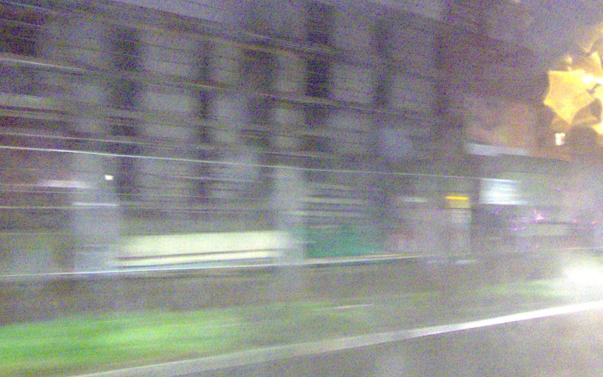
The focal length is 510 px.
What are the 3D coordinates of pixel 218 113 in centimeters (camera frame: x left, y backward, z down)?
(303, -1897, -264)

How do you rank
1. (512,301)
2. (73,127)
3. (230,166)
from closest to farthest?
(512,301), (73,127), (230,166)

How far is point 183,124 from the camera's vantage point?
18239mm

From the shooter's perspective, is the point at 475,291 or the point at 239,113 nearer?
the point at 475,291

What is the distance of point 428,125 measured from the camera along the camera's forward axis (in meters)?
23.9

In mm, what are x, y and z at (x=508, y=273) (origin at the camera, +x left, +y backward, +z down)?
(-3948, -9477, 1564)

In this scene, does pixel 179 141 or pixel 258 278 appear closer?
pixel 258 278

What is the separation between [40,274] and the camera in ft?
25.5

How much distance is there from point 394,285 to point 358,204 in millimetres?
9119

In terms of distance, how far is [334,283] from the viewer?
8404 mm

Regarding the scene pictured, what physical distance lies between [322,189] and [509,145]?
7.02 metres

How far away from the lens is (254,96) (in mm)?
23113

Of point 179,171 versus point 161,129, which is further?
point 161,129

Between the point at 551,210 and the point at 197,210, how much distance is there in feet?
40.3

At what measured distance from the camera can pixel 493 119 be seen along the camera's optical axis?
17.6m

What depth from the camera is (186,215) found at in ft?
59.9

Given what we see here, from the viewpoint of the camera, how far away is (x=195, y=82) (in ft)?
59.2

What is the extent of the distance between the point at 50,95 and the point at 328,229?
9841mm

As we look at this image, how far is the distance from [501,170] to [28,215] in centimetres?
1594

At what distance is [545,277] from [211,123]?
13092 mm

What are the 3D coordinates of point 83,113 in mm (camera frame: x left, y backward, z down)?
(6967, -16834, -2304)

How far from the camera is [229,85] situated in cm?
1850

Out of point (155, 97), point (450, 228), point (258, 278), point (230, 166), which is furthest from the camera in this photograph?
point (230, 166)
